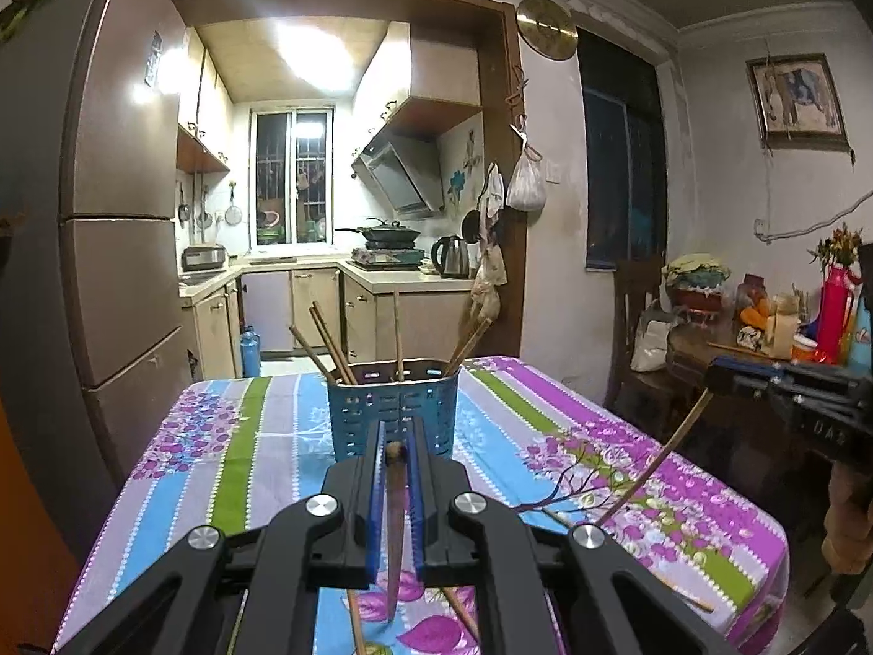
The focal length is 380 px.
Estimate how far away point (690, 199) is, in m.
1.683
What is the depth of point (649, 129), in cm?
162.0
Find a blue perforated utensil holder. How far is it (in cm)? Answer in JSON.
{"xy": [427, 395], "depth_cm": 41.2}
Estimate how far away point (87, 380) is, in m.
0.585
